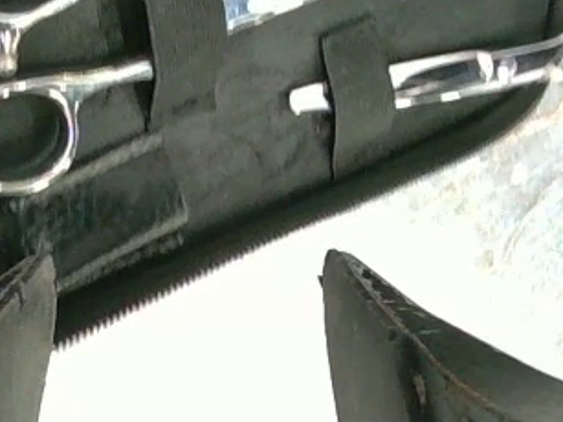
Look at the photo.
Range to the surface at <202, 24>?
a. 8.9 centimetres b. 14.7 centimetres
b
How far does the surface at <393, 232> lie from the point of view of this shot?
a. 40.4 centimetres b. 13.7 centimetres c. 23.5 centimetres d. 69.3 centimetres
c
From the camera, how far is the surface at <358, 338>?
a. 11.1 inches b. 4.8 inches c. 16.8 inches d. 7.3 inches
b
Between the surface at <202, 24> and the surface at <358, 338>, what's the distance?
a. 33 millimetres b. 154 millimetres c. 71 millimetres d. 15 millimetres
c
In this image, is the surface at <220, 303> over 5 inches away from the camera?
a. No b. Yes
b
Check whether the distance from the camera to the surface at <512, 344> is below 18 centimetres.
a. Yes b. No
b
